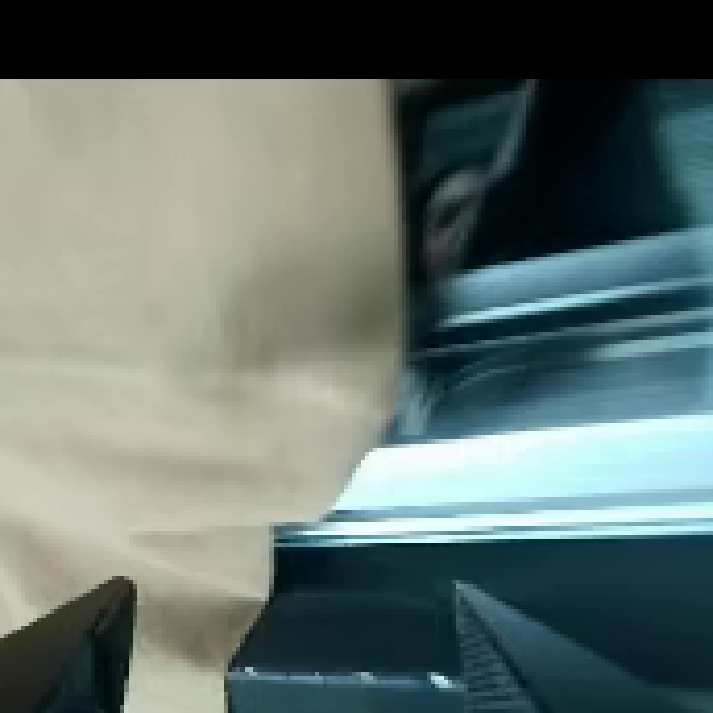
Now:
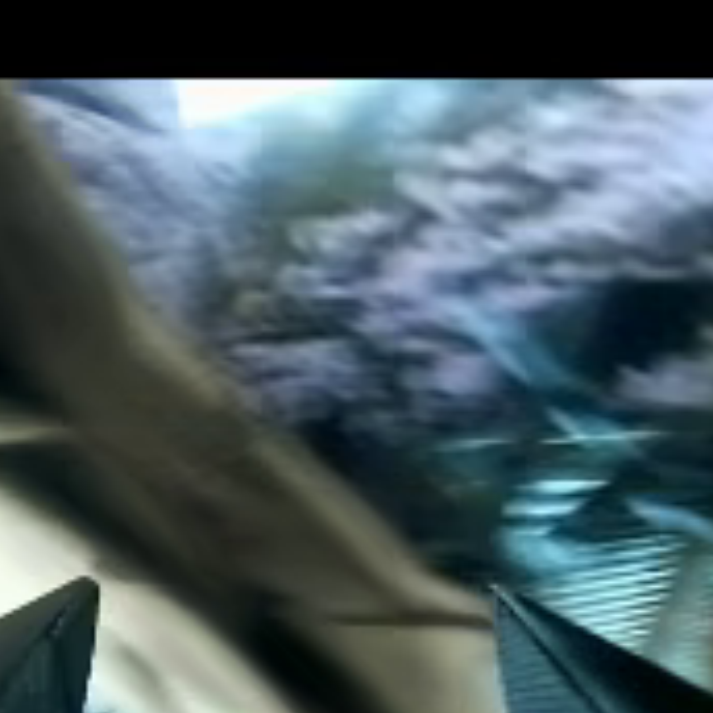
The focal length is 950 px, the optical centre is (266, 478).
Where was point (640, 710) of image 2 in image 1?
on the gripper
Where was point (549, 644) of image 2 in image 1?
on the gripper
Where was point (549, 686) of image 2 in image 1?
on the gripper
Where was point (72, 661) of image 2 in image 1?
on the gripper
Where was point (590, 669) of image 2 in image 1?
on the gripper
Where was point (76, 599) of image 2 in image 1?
on the gripper
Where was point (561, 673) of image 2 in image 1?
on the gripper
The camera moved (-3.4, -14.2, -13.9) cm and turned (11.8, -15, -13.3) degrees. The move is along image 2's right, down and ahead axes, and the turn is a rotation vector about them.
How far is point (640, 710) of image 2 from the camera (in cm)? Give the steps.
Match in image 1: it moves with the camera, so can't triangulate
Depth by eye ≈ 11.5 cm
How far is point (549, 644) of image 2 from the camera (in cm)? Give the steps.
Match in image 1: it moves with the camera, so can't triangulate
Depth by eye ≈ 13.9 cm
